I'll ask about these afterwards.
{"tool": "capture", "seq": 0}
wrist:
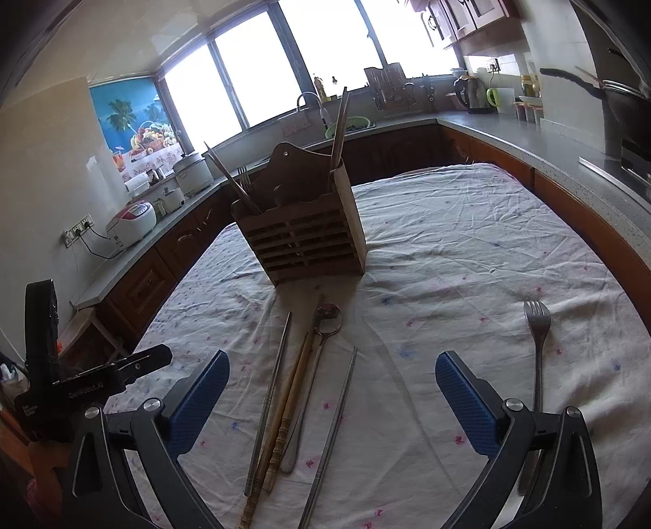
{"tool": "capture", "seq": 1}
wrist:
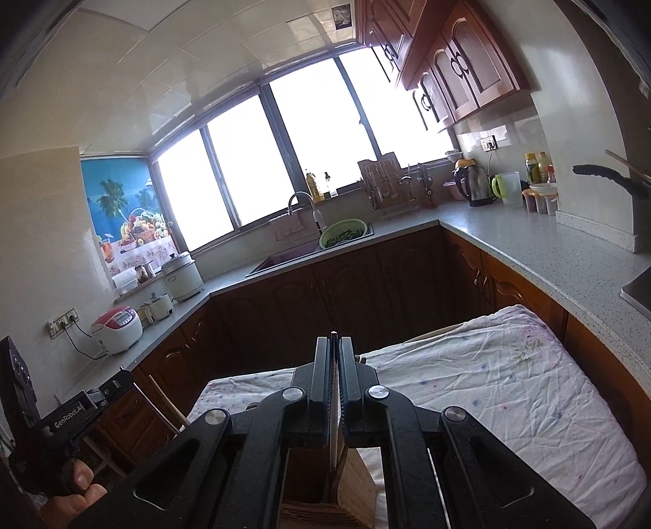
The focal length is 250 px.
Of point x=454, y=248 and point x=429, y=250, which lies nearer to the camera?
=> Measured from the camera, the closer of point x=454, y=248 and point x=429, y=250 is point x=454, y=248.
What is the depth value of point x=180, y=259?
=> The distance from the camera to point x=180, y=259 is 1551 mm.
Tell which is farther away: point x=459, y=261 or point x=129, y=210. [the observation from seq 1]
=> Ranking point x=459, y=261 and point x=129, y=210 by depth, the farther comes out as point x=129, y=210.
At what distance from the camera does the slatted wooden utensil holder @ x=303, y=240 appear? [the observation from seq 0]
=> The slatted wooden utensil holder @ x=303, y=240 is at a depth of 318 mm.
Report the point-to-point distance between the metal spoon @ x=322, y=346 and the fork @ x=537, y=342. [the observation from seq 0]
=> The direct distance between the metal spoon @ x=322, y=346 and the fork @ x=537, y=342 works out to 217 mm.
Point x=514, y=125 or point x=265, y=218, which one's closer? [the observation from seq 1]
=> Between point x=514, y=125 and point x=265, y=218, the nearer to the camera turns out to be point x=514, y=125.
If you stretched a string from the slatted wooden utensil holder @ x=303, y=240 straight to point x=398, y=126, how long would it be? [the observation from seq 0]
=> Straight-line distance, the slatted wooden utensil holder @ x=303, y=240 to point x=398, y=126: 1213 mm.
